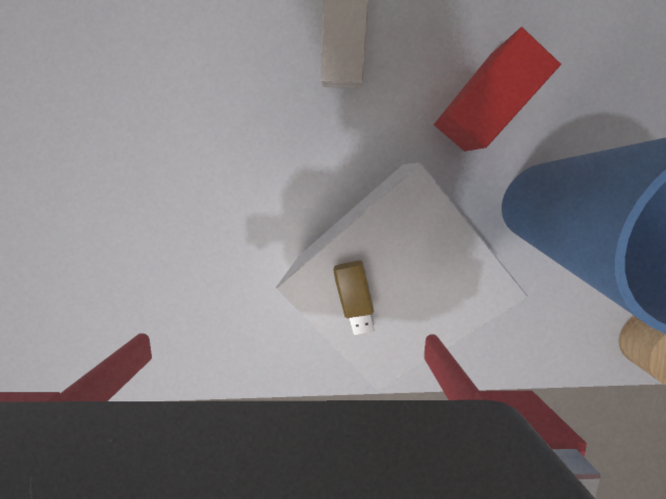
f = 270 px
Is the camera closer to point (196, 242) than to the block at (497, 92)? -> no
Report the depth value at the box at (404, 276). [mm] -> ~147 mm
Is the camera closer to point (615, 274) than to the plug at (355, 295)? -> yes
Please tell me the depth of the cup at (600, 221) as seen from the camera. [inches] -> ~3.9 in
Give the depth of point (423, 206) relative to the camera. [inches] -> ~5.3 in
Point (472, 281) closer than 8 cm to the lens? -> no
